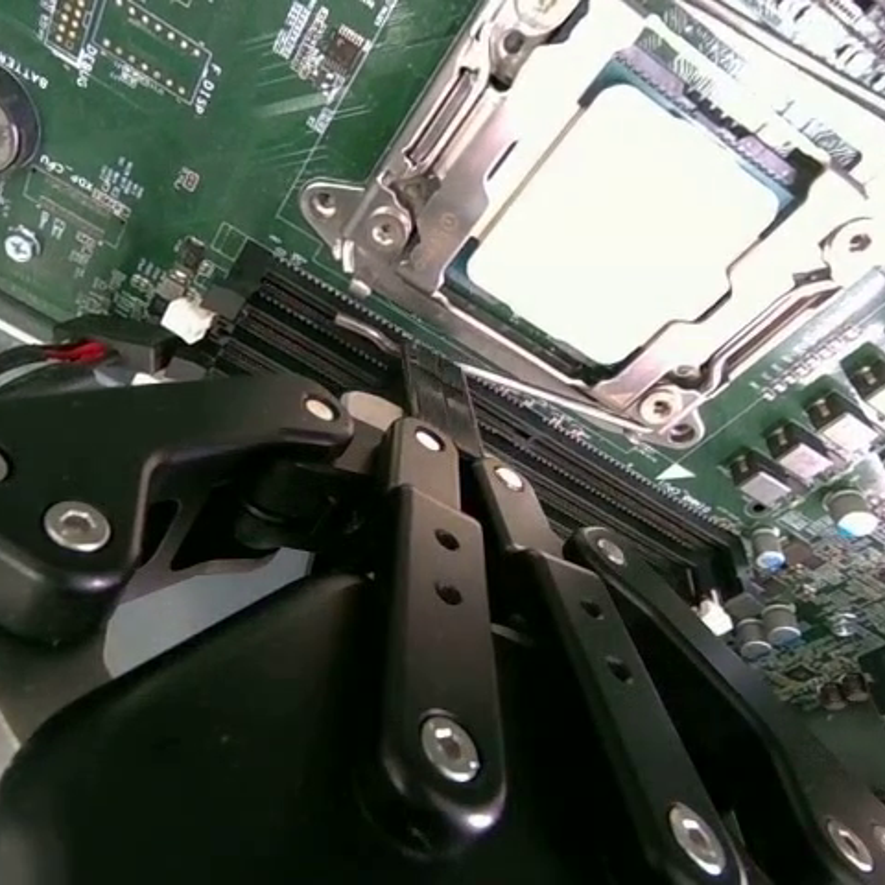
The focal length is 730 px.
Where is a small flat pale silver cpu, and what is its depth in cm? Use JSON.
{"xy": [622, 224], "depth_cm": 12.8}
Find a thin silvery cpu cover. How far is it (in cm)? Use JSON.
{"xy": [507, 113], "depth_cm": 12.0}
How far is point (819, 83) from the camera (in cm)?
11.5
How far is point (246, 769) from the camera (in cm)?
6.2
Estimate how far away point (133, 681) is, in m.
0.066
